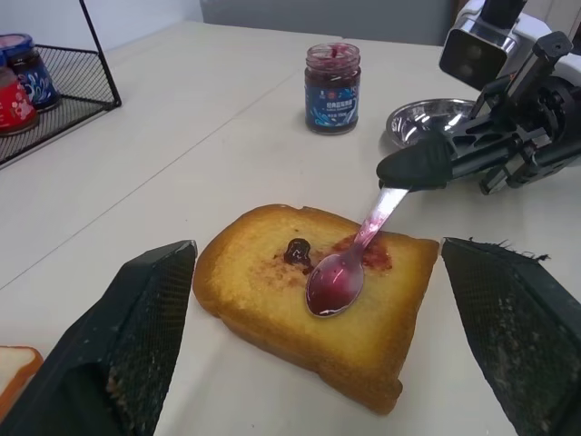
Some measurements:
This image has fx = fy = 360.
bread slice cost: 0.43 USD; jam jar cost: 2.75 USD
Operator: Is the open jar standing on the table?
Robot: Yes, the open jar is standing on the table.
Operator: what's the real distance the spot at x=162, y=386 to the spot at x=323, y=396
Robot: About 130 mm, straight-line.
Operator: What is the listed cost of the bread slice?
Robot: 0.43 USD
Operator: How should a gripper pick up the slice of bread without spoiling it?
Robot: Gently by its edges, without squeezing.
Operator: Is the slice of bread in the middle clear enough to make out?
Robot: Yes, the bread is well lit and reasonably sharp.
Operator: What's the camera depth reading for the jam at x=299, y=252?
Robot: Around 228 mm.
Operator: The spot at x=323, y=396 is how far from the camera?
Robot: It's roughly 184 mm from the lens.
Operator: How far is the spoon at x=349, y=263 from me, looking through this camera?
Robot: Roughly 205 mm from the viewpoint.
